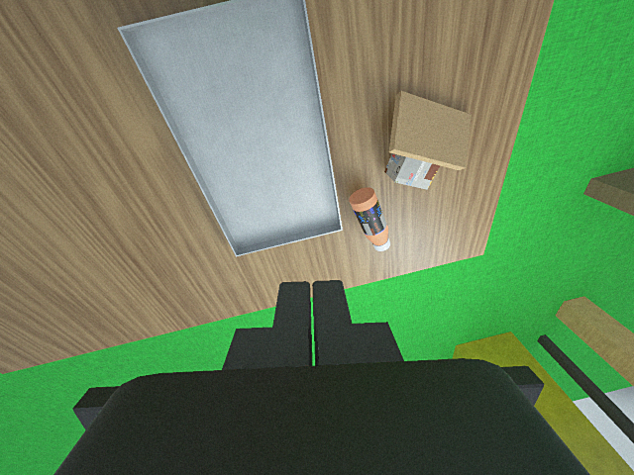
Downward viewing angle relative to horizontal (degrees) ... 54
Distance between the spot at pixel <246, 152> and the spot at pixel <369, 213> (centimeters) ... 20.4
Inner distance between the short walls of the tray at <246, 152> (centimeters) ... 30.5
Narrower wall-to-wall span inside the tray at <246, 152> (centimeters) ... 18.5
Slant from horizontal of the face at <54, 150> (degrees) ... 0
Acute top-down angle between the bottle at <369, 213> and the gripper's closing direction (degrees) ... 65
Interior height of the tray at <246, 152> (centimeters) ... 2.0
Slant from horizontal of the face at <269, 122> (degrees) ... 0
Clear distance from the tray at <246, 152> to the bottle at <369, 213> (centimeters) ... 1.9
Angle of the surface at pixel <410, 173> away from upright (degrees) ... 90
